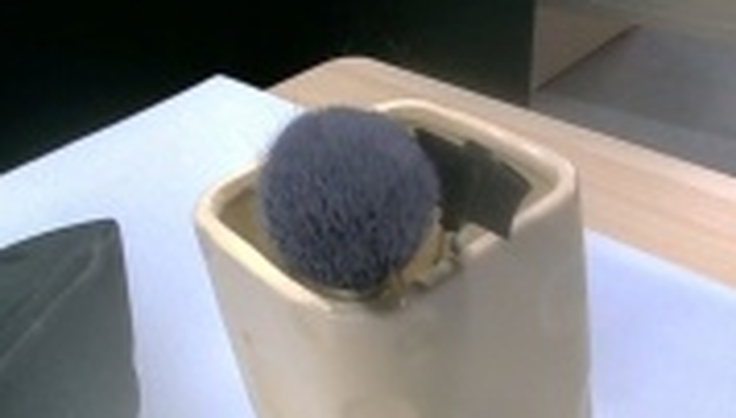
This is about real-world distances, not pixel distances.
Q1. I'm wondering how far the spot at [477, 109] is from the spot at [93, 399].
A1. 473 millimeters

Q2. What's the spatial distance between the spot at [651, 370] and the spot at [419, 10]?
A2. 1050 millimeters

Q3. How far do you reckon the spot at [76, 80] is from the spot at [386, 254]?
A3. 922 millimeters

Q4. Which is more close to camera, the spot at [477, 109] or the spot at [655, 283]?
A4. the spot at [655, 283]

Q5. Pick the farther one: the spot at [419, 10] or the spot at [93, 399].
A5. the spot at [419, 10]

Q6. Tell me the distance from the viewpoint to the spot at [386, 254].
A6. 163 millimeters

